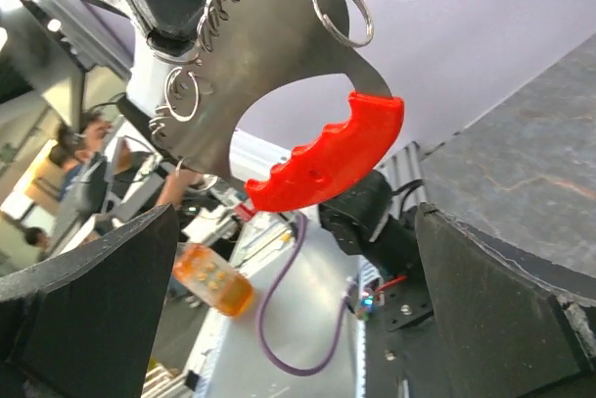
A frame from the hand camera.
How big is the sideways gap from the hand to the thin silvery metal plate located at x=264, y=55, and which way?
Left 1.2 centimeters

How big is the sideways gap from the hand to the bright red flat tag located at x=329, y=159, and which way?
Right 1.3 centimeters

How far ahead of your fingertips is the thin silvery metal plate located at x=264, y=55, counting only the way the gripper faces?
Approx. 5.3 centimeters

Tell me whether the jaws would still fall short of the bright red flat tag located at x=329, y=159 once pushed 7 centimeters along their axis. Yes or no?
No

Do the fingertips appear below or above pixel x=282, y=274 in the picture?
Above

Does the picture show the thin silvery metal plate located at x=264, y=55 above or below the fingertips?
Above

